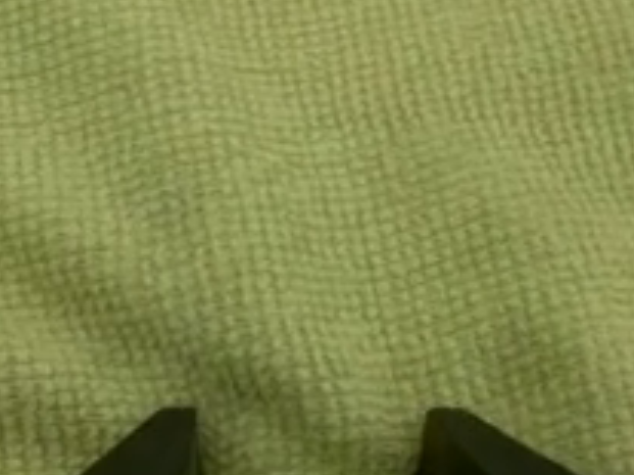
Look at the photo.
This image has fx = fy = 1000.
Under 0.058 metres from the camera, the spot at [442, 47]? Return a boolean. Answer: false
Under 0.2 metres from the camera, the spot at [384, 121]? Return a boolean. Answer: true
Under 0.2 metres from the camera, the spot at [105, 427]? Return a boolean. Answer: true
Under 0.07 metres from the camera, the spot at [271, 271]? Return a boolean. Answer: false
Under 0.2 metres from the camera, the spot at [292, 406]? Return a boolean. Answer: true
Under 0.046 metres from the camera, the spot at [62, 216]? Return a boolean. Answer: false
